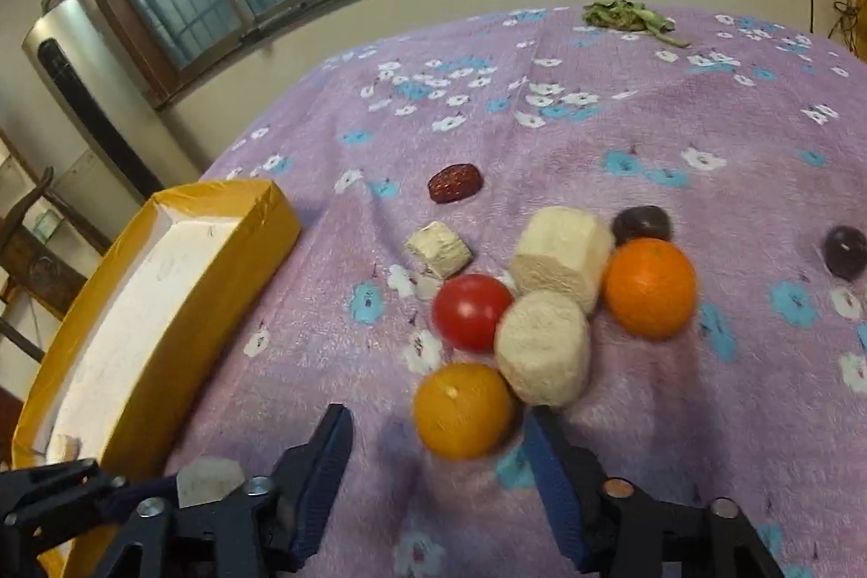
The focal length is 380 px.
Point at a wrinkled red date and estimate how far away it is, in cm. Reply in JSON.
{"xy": [453, 183], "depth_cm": 19.5}
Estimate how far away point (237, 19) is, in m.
1.150
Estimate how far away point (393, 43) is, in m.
0.431
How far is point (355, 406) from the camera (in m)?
0.150
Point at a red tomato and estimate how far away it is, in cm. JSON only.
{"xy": [471, 311], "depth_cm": 12.9}
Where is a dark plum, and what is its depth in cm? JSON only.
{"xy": [641, 223], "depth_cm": 12.7}
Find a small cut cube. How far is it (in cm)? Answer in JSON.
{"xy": [438, 249], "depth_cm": 15.9}
